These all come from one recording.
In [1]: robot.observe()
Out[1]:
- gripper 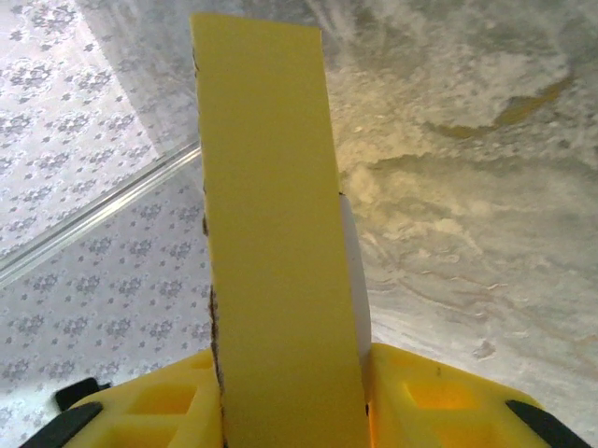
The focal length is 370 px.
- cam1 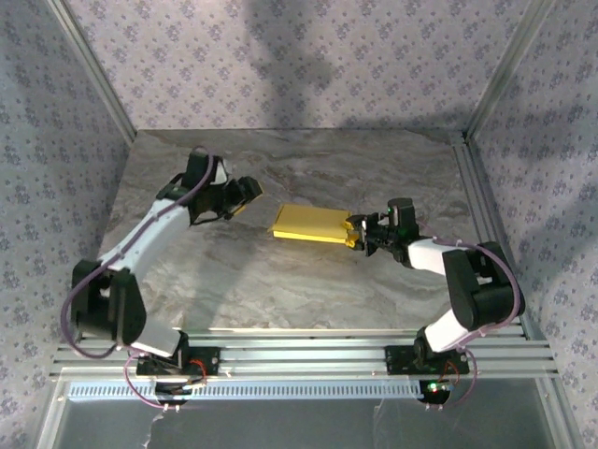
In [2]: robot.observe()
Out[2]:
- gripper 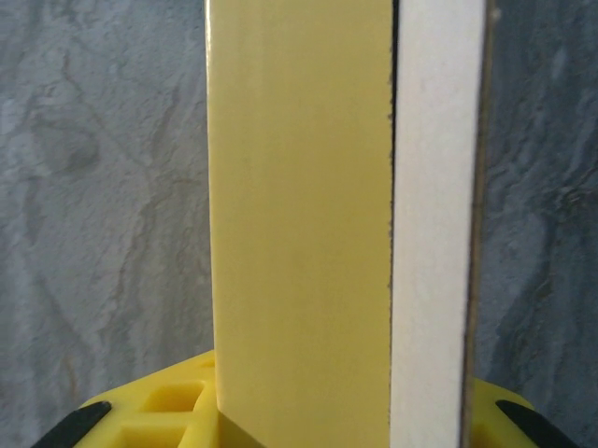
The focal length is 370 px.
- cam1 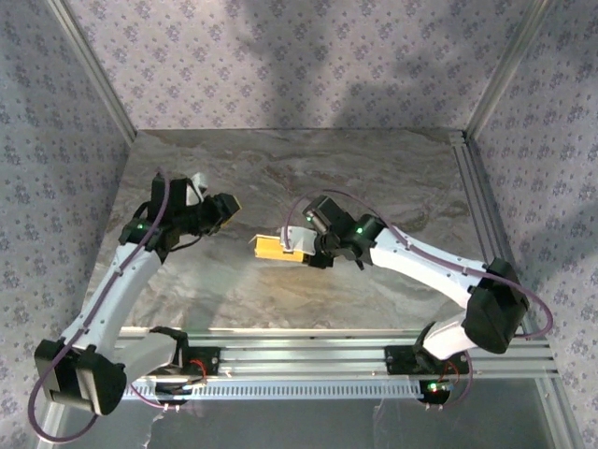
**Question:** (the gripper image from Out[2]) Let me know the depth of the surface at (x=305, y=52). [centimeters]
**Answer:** Its depth is about 5.1 cm.

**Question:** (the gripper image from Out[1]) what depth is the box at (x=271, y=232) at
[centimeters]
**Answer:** The box at (x=271, y=232) sits about 7.1 cm away.

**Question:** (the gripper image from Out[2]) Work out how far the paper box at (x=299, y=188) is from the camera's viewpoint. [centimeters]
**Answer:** 5.2 cm.

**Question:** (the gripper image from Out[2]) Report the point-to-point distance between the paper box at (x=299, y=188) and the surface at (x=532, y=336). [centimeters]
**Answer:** Somewhere around 31.6 cm.

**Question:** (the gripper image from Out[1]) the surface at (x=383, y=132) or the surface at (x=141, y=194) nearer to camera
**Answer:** The surface at (x=383, y=132) is closer to the camera.

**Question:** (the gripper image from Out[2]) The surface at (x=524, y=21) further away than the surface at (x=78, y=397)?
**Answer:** Yes

